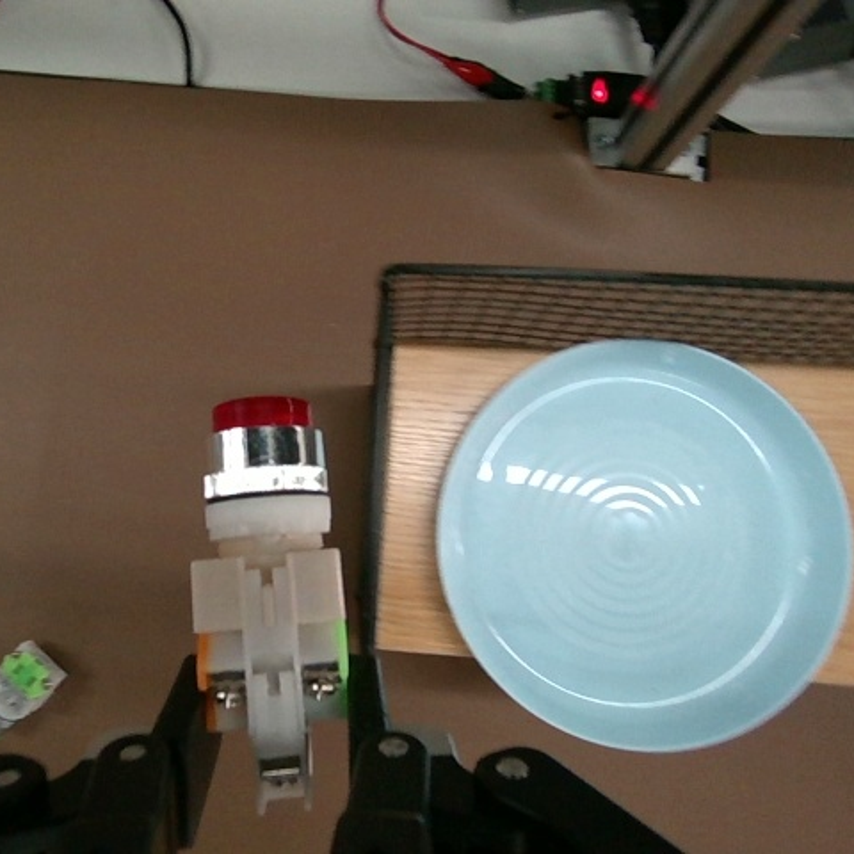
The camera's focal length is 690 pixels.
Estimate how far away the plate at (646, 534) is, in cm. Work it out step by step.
Real size ≈ 18.4 cm
Opposite edges: (438, 546), (853, 546)
Apparent size = 853 - 438 = 415 px
Distance = focal length · real size / apparent size = 690 · 18.4 / 415 = 30.6 cm
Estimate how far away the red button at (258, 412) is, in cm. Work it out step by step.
Real size ≈ 2.2 cm
Opposite edges: (213, 415), (311, 409)
Apparent size = √((311 - 213)² + (415 - 409)²) = 98 px
Distance = focal length · real size / apparent size = 690 · 2.2 / 98 = 15.5 cm
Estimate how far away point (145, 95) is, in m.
0.54
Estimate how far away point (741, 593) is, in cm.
31.8
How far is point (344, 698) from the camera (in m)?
0.14
